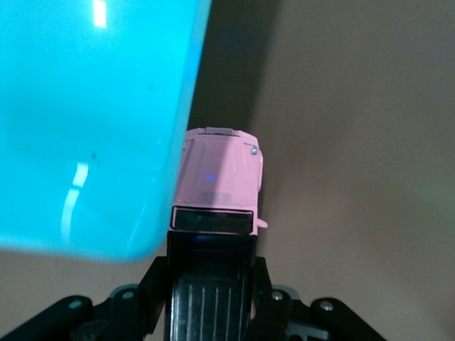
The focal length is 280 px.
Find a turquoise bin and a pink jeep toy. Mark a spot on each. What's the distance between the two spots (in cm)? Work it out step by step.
Turquoise bin: at (98, 72), depth ≈ 21.5 cm
Pink jeep toy: at (220, 175), depth ≈ 13.8 cm
Offset across the image ≈ 12.7 cm
Depth offset = 21.5 - 13.8 = 7.7 cm
Straight-line distance = √(offset across the image² + depth offset²) = √(12.7² + 7.7²) = 14.9 cm
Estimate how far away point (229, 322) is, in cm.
12.9
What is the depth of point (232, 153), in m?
0.142
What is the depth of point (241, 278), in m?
0.131
